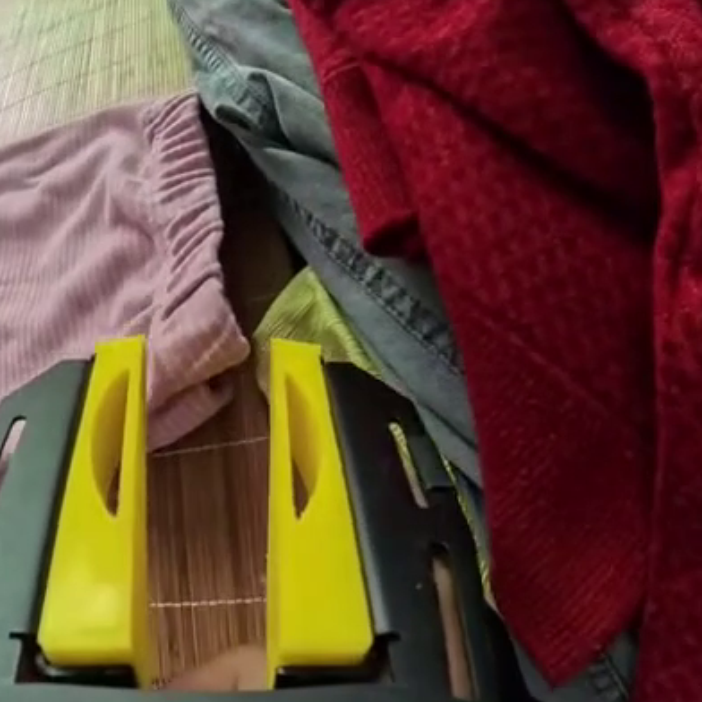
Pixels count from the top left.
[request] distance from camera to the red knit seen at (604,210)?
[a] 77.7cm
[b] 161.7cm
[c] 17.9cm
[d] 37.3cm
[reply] [c]
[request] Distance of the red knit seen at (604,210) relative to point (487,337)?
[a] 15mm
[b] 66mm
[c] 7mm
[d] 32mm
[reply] [b]
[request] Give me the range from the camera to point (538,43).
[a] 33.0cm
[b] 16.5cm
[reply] [b]
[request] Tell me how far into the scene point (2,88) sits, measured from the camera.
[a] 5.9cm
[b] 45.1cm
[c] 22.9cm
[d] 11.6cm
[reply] [b]
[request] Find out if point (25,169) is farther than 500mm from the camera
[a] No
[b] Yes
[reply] [a]
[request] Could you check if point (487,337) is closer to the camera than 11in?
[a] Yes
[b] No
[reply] [a]
